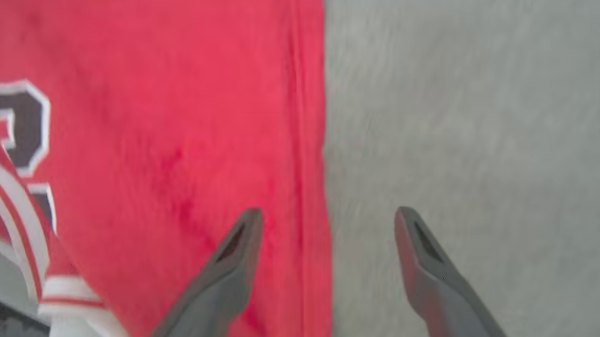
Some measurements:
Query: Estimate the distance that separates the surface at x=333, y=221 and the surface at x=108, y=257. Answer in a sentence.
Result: The distance separating the surface at x=333, y=221 and the surface at x=108, y=257 is roughly 113 millimeters.
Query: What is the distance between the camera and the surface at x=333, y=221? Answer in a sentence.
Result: The camera's distance to the surface at x=333, y=221 comes out to 177 millimeters.
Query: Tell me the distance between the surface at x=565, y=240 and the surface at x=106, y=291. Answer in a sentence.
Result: The straight-line distance between the surface at x=565, y=240 and the surface at x=106, y=291 is 228 millimeters.
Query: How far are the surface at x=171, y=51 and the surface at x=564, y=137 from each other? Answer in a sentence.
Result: Taking depth into account, the surface at x=171, y=51 and the surface at x=564, y=137 are 205 millimeters apart.
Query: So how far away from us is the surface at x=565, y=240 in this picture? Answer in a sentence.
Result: The distance from the camera to the surface at x=565, y=240 is 156 millimeters.
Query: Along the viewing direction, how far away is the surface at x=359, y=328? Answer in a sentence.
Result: The surface at x=359, y=328 appears at a camera distance of 180 millimeters.
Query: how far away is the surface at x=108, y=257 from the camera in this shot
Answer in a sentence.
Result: The estimated depth of the surface at x=108, y=257 from the camera is 163 millimeters.
